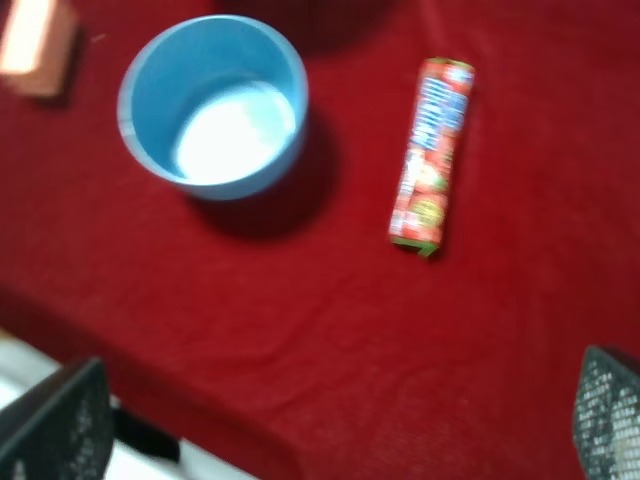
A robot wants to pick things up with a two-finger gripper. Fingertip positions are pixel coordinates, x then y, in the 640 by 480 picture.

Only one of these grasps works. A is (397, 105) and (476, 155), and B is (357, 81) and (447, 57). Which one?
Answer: A

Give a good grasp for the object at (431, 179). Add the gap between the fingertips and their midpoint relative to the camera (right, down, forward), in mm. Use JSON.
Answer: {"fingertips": [[394, 152], [466, 164]], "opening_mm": 50, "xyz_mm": [74, -56, 416]}

